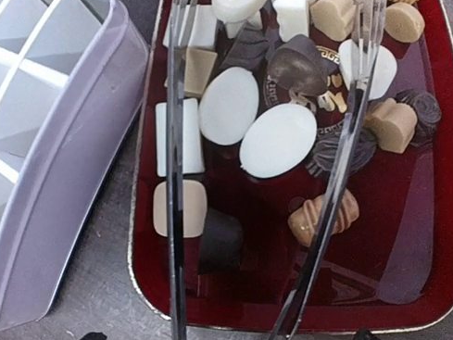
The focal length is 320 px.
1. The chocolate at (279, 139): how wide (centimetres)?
roughly 2.8 cm
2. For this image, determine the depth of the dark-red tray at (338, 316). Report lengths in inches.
roughly 5.3 in
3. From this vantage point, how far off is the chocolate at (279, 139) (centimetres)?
roughly 13.9 cm
